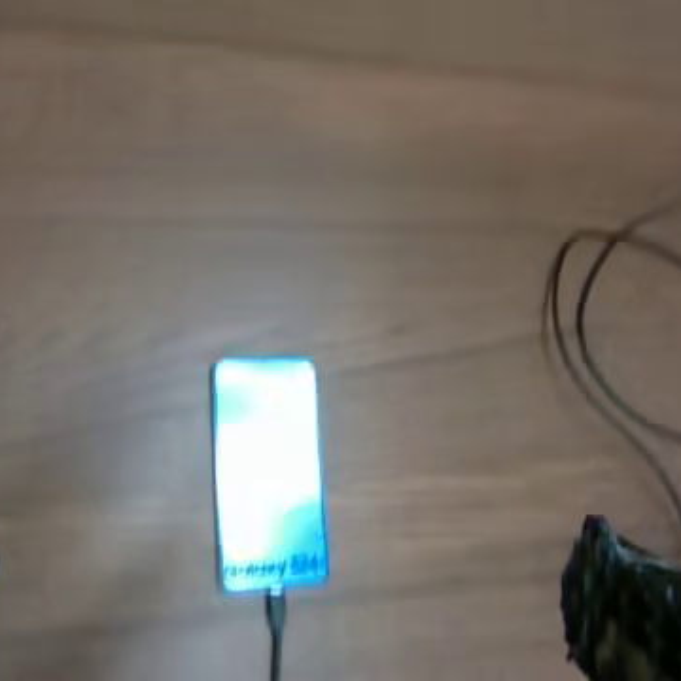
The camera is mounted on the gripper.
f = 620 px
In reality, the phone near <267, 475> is 3 in wide.
